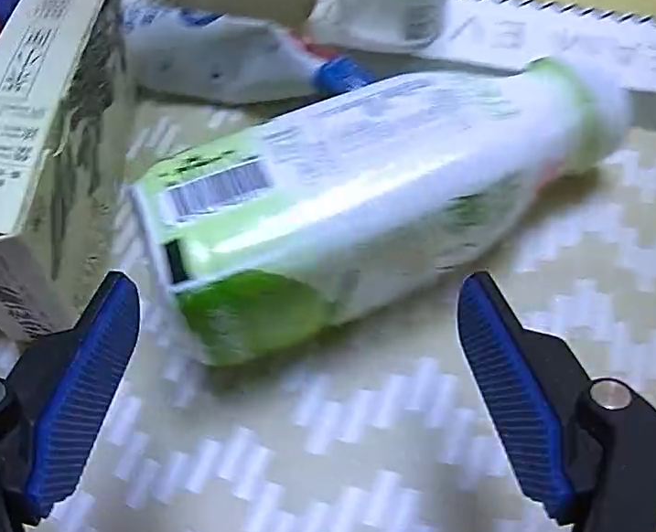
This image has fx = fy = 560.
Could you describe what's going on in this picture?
A white and green bottle lies on its side on a pale patterned surface, between the two blue-padded fingers of a gripper. Other items, including a box with printed writing and a white package with a blue end, are crowded around the back and left. The view is a little blurry.

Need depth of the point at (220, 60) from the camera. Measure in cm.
The depth is 20.9 centimetres.

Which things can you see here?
I can see a white and green bottle, a printed box, a white package with a blue end, other white items at the back, and two blue-padded gripper fingers.

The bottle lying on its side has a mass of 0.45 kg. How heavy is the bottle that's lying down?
The bottle has a mass of 0.45 kg.

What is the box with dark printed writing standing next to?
It is next to the white and green bottle, on its left side.

